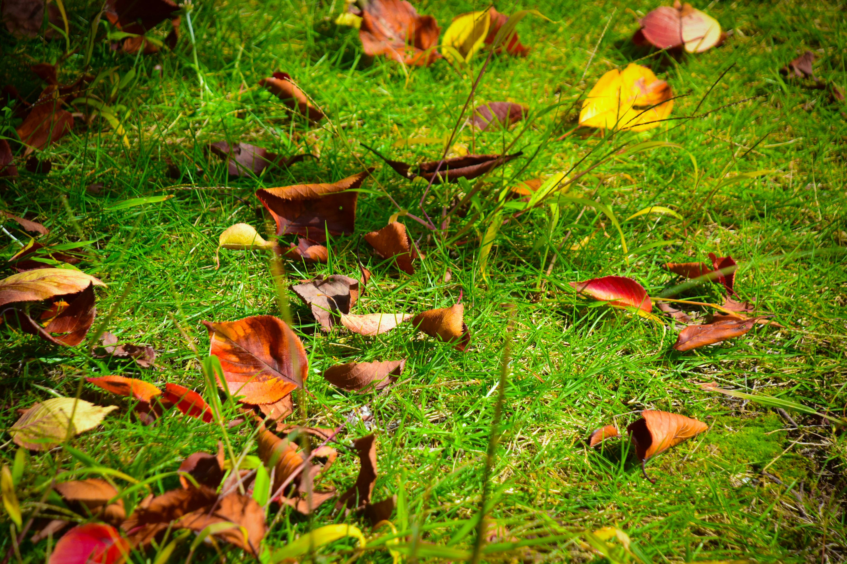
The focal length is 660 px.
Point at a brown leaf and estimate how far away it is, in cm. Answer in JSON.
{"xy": [314, 207], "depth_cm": 54.6}
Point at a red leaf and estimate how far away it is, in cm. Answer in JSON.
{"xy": [616, 291], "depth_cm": 52.7}
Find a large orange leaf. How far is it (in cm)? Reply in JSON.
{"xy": [258, 357], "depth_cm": 44.8}
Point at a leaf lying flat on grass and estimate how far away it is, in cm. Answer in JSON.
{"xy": [56, 422], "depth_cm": 40.3}
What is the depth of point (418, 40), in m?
0.75
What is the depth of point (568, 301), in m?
0.54
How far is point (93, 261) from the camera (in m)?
0.52
